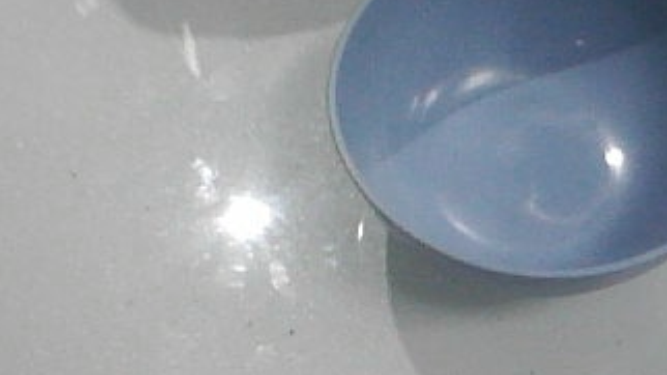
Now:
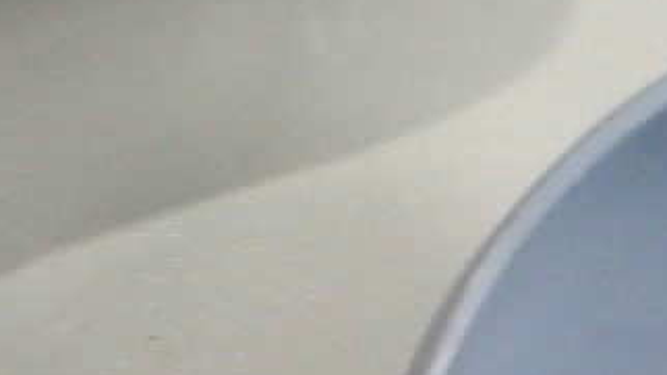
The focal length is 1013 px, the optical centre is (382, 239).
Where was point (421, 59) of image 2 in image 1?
out of view
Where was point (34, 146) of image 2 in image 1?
out of view
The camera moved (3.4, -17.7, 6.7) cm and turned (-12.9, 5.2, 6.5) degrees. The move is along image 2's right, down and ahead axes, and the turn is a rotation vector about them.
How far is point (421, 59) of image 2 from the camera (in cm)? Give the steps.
In image 1: out of view, so can't triangulate
Depth by eye ≈ 31.6 cm
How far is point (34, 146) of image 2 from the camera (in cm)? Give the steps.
In image 1: out of view, so can't triangulate
Depth by eye ≈ 31.1 cm
